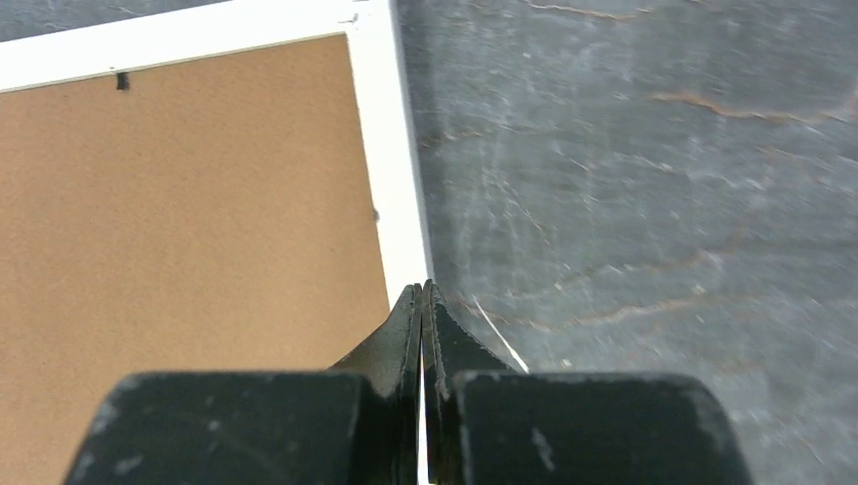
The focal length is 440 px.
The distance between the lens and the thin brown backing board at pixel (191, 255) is 19.5 centimetres.
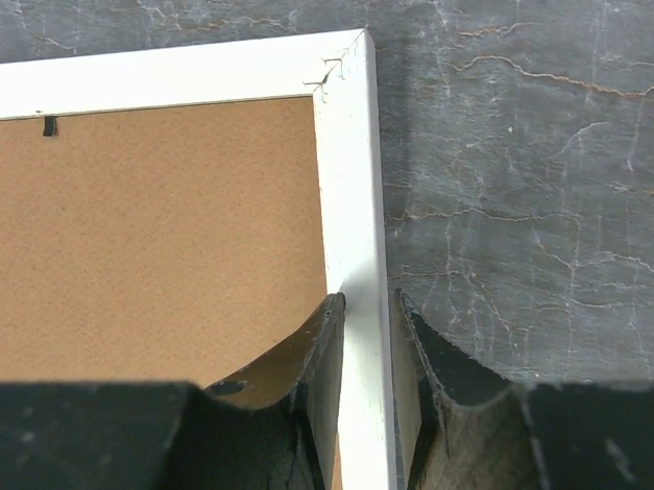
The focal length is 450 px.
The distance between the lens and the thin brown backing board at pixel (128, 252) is 16.5 centimetres.
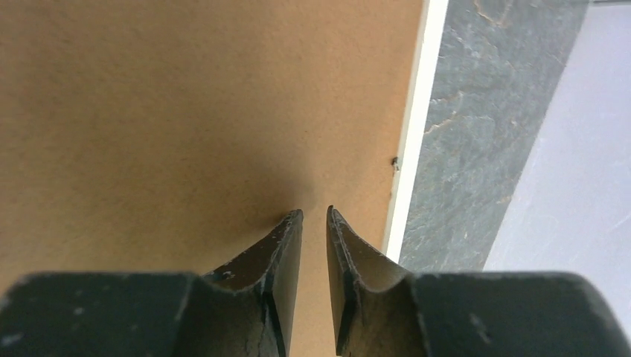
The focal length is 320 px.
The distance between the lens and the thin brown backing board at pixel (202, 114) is 10.7 centimetres.
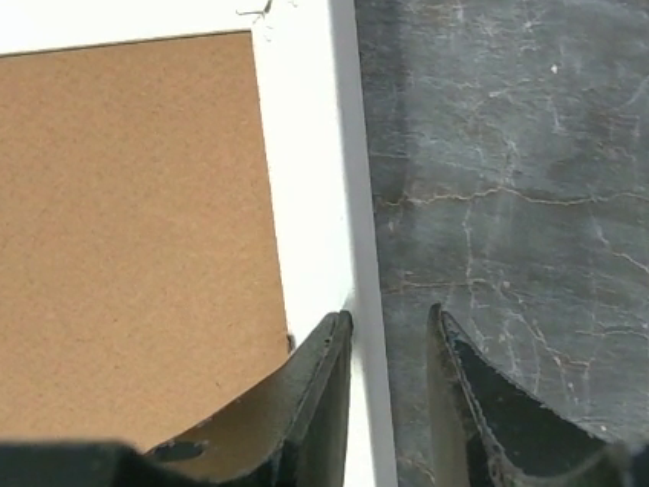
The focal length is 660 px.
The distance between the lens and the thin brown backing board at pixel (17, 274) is 17.3 centimetres.
